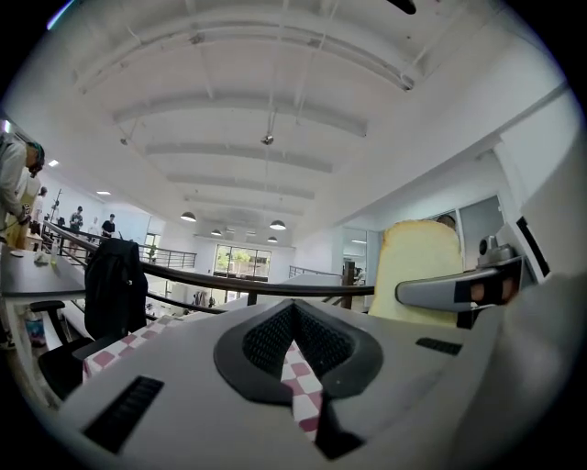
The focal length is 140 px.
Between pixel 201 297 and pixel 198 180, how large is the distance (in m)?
6.150

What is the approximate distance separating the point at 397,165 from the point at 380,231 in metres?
3.105

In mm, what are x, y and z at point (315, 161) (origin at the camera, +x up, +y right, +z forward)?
(1867, 595, 3308)

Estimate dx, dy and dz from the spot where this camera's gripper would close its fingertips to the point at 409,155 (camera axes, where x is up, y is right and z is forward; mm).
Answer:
(1040, 1469, 1196)

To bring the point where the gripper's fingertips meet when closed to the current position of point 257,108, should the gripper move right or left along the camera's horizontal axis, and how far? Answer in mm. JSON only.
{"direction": "left", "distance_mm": 588}

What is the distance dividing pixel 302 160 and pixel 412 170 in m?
2.613

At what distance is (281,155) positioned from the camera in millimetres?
3225

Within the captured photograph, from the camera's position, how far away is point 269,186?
14.715 feet

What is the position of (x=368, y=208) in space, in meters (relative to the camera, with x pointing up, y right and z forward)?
(0.445, 1.365, 2.308)

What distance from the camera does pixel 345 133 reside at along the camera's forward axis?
7.597 feet

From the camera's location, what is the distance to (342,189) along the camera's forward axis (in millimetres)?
2995

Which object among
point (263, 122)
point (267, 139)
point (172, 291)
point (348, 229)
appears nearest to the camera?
point (267, 139)

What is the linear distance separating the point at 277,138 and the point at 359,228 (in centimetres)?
336.6

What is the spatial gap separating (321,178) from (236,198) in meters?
3.417

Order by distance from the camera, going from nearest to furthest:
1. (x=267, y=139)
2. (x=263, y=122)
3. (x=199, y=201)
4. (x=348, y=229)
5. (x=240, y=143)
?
(x=267, y=139) < (x=263, y=122) < (x=240, y=143) < (x=348, y=229) < (x=199, y=201)

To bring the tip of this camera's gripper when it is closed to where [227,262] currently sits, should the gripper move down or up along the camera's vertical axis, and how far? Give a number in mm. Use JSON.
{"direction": "down", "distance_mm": 1392}

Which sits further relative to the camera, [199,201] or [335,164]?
[199,201]

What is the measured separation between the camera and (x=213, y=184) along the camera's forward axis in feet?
13.853

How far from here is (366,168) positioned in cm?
218.0

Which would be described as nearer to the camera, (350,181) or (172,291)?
(350,181)

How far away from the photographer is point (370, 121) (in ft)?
6.278

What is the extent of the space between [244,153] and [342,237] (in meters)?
3.389

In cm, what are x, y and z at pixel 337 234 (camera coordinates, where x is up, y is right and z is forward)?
(-3.2, 119.9, 365.4)

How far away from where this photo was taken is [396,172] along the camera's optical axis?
1.530 m

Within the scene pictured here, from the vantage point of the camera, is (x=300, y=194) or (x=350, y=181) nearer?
(x=350, y=181)

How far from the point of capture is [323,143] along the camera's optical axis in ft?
8.845

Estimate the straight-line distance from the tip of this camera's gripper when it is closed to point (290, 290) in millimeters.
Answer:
840
